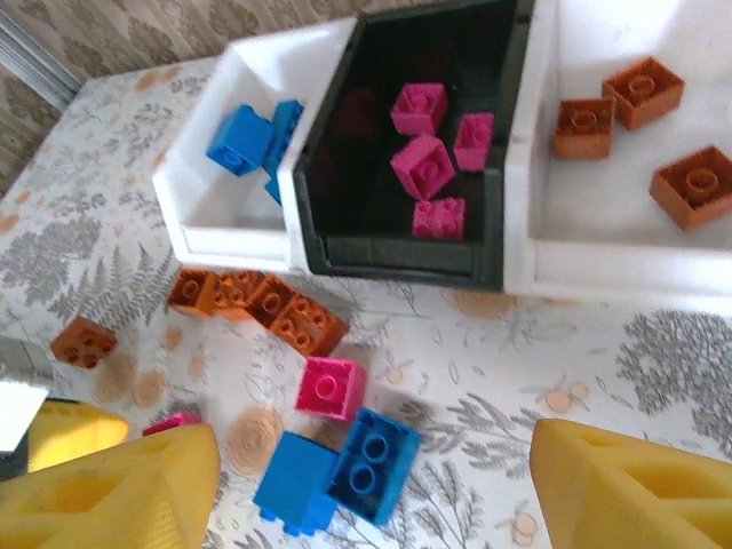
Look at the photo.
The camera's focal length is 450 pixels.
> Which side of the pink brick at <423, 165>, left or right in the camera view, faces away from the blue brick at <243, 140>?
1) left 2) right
2
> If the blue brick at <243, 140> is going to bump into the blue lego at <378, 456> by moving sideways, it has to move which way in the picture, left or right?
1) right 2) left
1
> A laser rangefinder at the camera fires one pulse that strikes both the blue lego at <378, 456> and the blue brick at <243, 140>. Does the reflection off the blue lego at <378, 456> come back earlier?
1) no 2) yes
2
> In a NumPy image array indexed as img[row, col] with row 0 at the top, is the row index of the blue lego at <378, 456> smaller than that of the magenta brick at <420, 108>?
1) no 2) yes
1
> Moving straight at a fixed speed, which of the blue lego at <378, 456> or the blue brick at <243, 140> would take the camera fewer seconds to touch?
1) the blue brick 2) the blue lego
2
